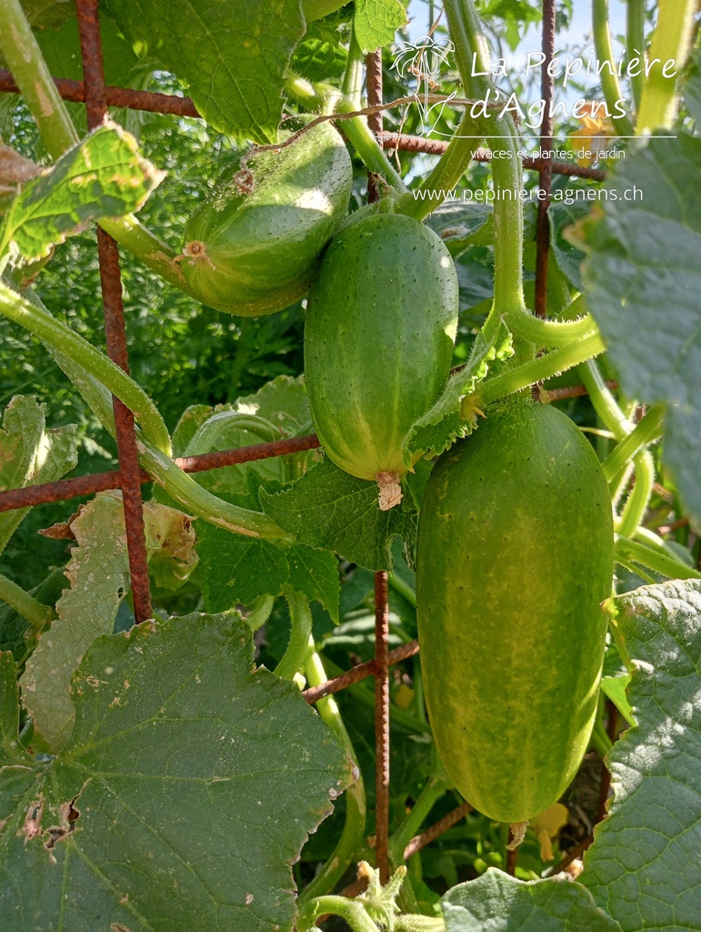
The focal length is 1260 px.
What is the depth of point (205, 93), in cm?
45.8
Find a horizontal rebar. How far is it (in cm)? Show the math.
Pixel: (357, 673)
Endpoints: (305, 698), (418, 645)
Size in the image = sqrt((418 - 305)^2 + (698 - 645)^2) = 125 px
True size: about 5.5 cm
Distance = focal length * true size / size in the image = 1260 * 5.5 / 125 = 55.4 cm
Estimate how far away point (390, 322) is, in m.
0.451
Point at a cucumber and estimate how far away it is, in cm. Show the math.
Pixel: (513, 606)
Endpoints: (505, 818), (520, 400)
Size in the image = sqrt((520 - 505)^2 + (818 - 400)^2) = 418 px
True size: about 15.4 cm
Distance = focal length * true size / size in the image = 1260 * 15.4 / 418 = 46.4 cm
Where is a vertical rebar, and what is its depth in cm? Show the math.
Pixel: (382, 596)
Endpoints: (371, 54), (382, 882)
Size in the image = sqrt((382 - 371)^2 + (882 - 54)^2) = 828 px
True size: about 36.2 cm
Distance = focal length * true size / size in the image = 1260 * 36.2 / 828 = 55.1 cm
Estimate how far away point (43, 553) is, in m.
0.672
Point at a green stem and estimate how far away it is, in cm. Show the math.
Pixel: (353, 797)
Endpoints: (311, 637), (339, 915)
Size in the image = sqrt((339 - 311)^2 + (915 - 637)^2) = 279 px
True size: about 12.7 cm
Distance = focal length * true size / size in the image = 1260 * 12.7 / 279 = 57.4 cm
